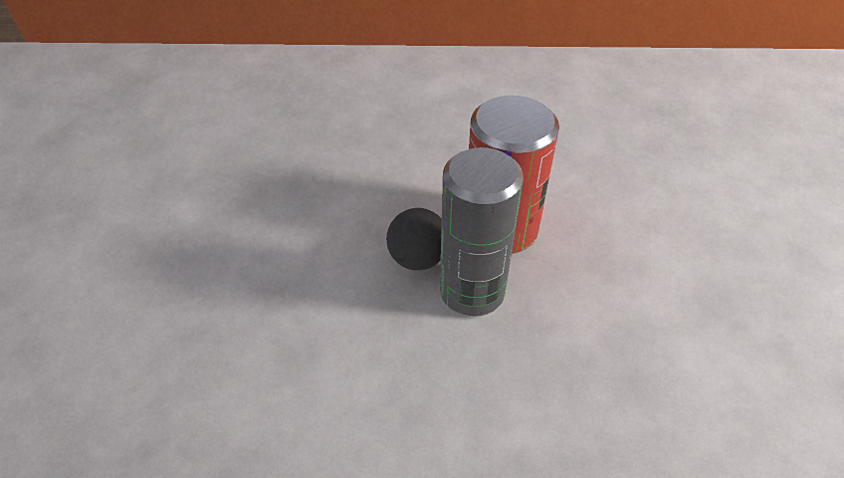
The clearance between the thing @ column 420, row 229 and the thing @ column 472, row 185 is 0.004 meters.
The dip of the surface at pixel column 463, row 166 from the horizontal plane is 0°.
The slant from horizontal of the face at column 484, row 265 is 90°.
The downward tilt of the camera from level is 49°.
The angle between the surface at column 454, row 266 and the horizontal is 90°.
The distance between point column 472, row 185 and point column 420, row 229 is 0.099 meters.
